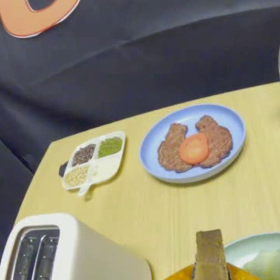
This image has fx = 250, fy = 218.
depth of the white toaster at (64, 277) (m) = 0.174
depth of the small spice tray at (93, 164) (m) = 0.542
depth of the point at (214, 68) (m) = 0.651
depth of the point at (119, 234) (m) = 0.383
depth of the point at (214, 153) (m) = 0.413
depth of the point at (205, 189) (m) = 0.383
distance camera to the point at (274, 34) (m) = 0.541
